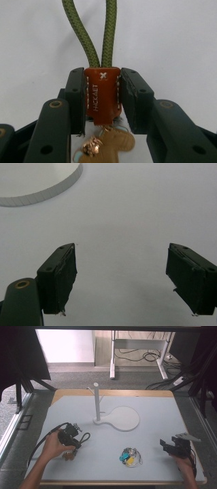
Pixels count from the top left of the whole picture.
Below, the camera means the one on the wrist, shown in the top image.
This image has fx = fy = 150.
- camera to pixel [211, 108] longer than camera to pixel [27, 67]?
- yes
- I'd like the distance from the camera to the small tan charm at pixel [109, 148]. Roughly is fine.
- 14 centimetres
- What's the length of the vector from pixel [27, 67] to the small tan charm at pixel [109, 148]? Roughly is fine.
- 10 centimetres
- If I drew a straight line from pixel [38, 29] to pixel [142, 126], how long would it be? Roughly is fine.
- 12 centimetres
